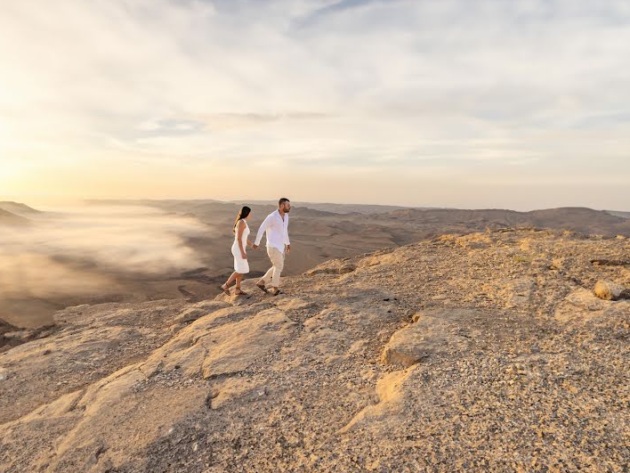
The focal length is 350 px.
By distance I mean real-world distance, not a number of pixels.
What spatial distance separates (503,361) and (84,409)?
16.5 ft

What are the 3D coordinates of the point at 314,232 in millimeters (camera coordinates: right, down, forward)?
(-211, -533, 46562)

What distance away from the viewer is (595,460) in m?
2.91

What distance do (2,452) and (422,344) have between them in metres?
4.99

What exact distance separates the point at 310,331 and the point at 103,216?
6741cm

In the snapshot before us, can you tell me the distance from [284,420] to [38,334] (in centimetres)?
844

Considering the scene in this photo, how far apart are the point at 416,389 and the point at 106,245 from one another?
1088 inches

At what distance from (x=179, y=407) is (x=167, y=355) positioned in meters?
1.52

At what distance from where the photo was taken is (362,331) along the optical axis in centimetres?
541

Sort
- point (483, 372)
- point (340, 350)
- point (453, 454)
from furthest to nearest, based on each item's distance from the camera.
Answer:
point (340, 350), point (483, 372), point (453, 454)

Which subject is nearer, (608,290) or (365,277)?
(608,290)

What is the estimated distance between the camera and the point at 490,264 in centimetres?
789

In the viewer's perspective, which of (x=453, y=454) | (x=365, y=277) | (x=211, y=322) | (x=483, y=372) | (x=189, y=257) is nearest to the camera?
(x=453, y=454)

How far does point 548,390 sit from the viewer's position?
372cm

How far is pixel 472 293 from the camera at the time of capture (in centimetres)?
648

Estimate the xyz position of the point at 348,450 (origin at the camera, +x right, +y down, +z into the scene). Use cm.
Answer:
(28, 189, 315)

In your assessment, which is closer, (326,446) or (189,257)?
(326,446)

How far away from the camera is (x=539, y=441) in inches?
122

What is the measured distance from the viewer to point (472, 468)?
2880 mm

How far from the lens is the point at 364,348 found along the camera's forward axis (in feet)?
16.1

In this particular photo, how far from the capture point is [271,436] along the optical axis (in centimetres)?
339

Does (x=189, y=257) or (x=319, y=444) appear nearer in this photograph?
(x=319, y=444)

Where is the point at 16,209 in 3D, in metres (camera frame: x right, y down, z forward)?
(-52.95, -4.65, 58.95)
